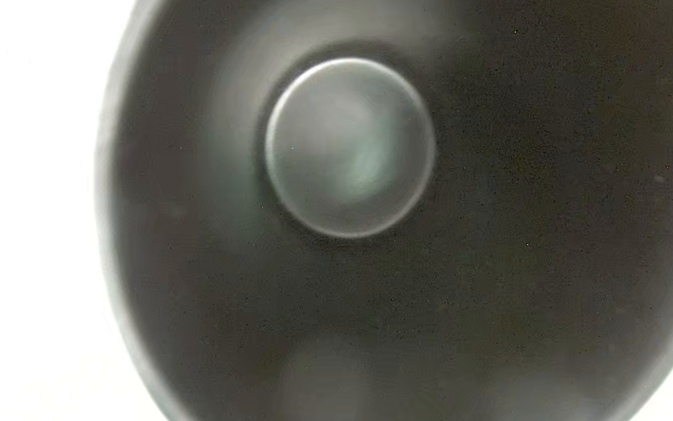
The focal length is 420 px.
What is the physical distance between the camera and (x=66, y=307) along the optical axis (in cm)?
15.7

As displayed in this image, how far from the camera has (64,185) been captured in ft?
0.484

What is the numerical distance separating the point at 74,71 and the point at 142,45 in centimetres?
9.5

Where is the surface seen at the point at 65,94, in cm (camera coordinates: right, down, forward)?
(-8.8, -3.5, 14.1)

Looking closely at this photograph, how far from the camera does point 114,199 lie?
0.210ft

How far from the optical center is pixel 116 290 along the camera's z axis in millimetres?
61

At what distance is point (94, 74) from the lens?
5.50 inches

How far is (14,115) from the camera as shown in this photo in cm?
14.1

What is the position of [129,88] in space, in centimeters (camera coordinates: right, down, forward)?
(-3.1, -1.7, 6.5)

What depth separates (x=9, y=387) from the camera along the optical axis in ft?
0.533

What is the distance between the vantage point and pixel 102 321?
0.160 metres

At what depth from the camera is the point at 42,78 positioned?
0.139 meters

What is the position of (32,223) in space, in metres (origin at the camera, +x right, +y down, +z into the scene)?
(-0.105, 0.004, 0.149)
